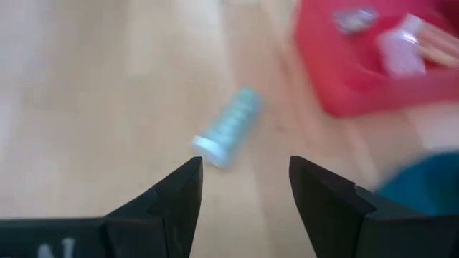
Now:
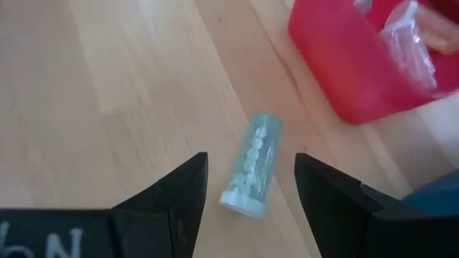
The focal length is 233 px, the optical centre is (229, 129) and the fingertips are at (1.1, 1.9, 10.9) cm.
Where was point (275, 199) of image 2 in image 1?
[245, 162]
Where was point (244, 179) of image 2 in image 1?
[216, 136]
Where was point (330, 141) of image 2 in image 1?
[308, 128]
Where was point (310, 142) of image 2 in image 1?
[288, 125]
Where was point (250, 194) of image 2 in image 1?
[220, 146]
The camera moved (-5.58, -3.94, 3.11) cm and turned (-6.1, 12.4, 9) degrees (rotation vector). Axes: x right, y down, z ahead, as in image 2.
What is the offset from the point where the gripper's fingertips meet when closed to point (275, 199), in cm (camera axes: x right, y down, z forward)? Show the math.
In image 1: (245, 162)
Lens distortion: small
Corrected for the turn = (245, 162) rotated by (6.1, -12.4, -9) degrees = (198, 138)
Shift in x = 198 - 275 = -77 px
Pixels from centre = 198 - 229 = -31 px
Depth = (focal length * move right - pixels from centre * move ahead) / shift = (233 * (-5.58) - (-31) * 3.11) / (-77) = (-1300.14 - (-96.41)) / (-77) = -1203.73 / (-77) = 15.6 cm
Right of the camera = (x - centre x) * depth / focal length = (275 - 229) * 15.6 / 233 = 3.1 cm
Down from the camera = (y - centre y) * depth / focal length = (199 - 129) * 15.6 / 233 = 4.7 cm
Offset = (right, down, depth) - fingertips = (3.1, 4.7, 15.6) - (1.1, 1.9, 10.9) = (2.0, 2.8, 4.7) cm
Between the fingers? no
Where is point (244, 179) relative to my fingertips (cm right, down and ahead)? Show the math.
In image 1: (216, 136)
Lens distortion: small
Corrected for the turn = (216, 136) rotated by (6.1, -12.4, -9) degrees = (163, 117)
Shift in x = 163 - 244 = -81 px
Pixels from centre = 163 - 229 = -66 px
Depth = (focal length * move right - pixels from centre * move ahead) / shift = (233 * (-5.58) - (-66) * 3.11) / (-81) = (-1300.14 - (-205.26)) / (-81) = -1094.88 / (-81) = 13.5 cm
Right of the camera = (x - centre x) * depth / focal length = (244 - 229) * 13.5 / 233 = 0.9 cm
Down from the camera = (y - centre y) * depth / focal length = (179 - 129) * 13.5 / 233 = 2.9 cm
Offset = (right, down, depth) - fingertips = (0.9, 2.9, 13.5) - (1.1, 1.9, 10.9) = (-0.2, 1.0, 2.6) cm
Between the fingers? no
